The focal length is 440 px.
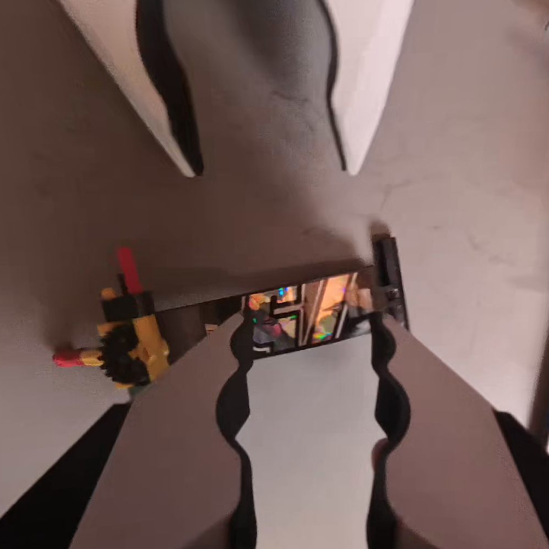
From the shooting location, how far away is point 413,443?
77mm

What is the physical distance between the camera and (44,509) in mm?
69

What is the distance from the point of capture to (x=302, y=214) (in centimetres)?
16.9

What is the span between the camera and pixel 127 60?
11.6 cm

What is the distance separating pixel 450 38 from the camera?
0.153m

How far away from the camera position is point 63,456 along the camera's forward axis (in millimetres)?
80

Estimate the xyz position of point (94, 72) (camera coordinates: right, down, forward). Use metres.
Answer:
(-0.061, -0.067, 0.178)

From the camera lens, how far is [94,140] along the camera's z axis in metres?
0.181

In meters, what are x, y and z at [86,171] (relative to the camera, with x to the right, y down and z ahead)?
(-0.068, -0.035, 0.183)

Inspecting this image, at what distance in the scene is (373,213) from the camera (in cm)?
16.4

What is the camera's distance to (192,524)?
6.4 centimetres

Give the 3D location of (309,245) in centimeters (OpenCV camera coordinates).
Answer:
(1.4, -0.9, 17.0)
